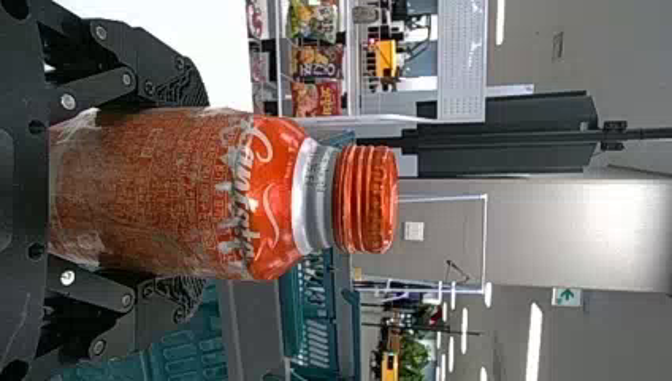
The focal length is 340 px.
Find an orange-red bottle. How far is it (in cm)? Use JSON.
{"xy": [198, 192], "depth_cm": 11.5}
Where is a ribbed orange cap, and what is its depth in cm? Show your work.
Pixel: (366, 175)
Edge pixels: (365, 146), (365, 251)
Apparent size = 251 − 146 = 105 px
Real size ≈ 3.9 cm
Distance from the camera = focal length × real size / apparent size = 340 × 3.9 / 105 = 12.6 cm
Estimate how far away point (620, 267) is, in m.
2.072
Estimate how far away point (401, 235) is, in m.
2.331
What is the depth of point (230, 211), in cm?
11.4
